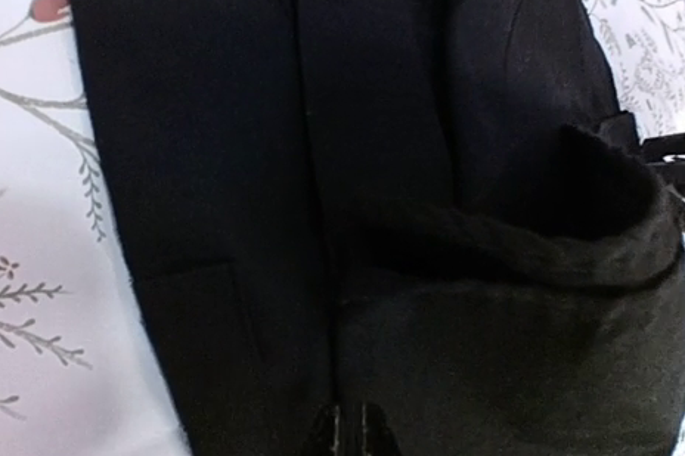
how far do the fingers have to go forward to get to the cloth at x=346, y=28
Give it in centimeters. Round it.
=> 8 cm.
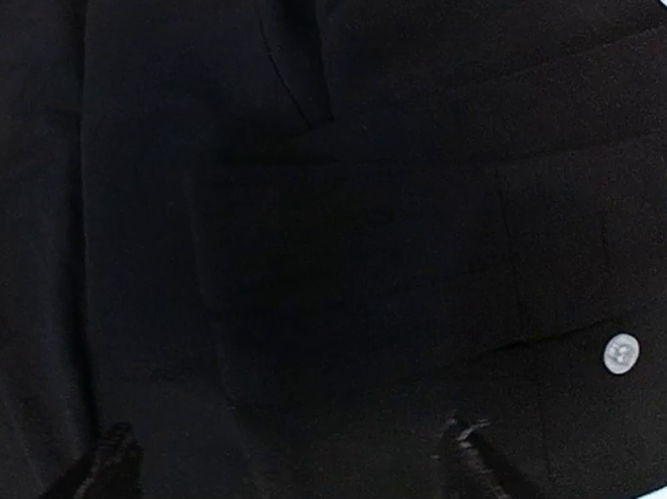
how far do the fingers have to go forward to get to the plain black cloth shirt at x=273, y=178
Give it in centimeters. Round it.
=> 6 cm.
